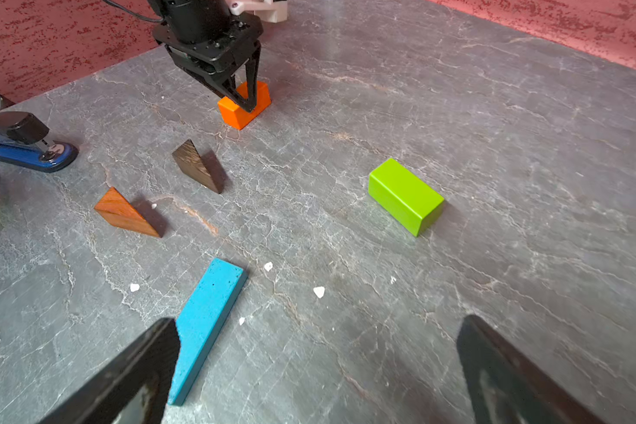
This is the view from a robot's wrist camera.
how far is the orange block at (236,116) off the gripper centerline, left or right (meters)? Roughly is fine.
Left 0.10 m.

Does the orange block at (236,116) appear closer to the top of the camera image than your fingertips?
Yes.

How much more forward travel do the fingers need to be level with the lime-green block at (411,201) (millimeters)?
145 mm.

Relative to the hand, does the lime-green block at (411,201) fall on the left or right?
Right.

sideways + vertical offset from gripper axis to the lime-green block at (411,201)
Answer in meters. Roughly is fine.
Right 0.08 m, then down 0.04 m.

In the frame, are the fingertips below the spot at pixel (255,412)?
No.

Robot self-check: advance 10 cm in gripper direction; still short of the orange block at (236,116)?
Yes.

